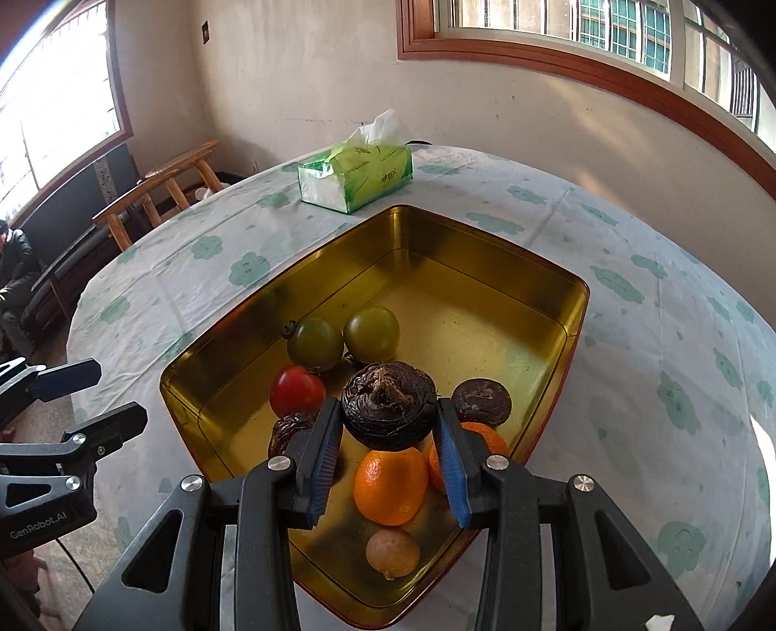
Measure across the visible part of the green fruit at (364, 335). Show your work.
Physical size ≈ 3.4 cm
Edge pixels: (344, 338), (399, 331)
Apparent size = √((399 - 344)² + (338 - 331)²) = 55 px
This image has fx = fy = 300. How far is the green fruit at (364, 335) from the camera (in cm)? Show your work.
Distance from the camera = focal length × physical size / apparent size = 300 × 3.4 / 55 = 18.5 cm
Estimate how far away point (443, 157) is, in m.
0.482
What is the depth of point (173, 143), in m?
1.696
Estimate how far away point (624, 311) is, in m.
0.219
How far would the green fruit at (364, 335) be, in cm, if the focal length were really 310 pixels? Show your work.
Distance from the camera = focal length × physical size / apparent size = 310 × 3.4 / 55 = 19.2 cm
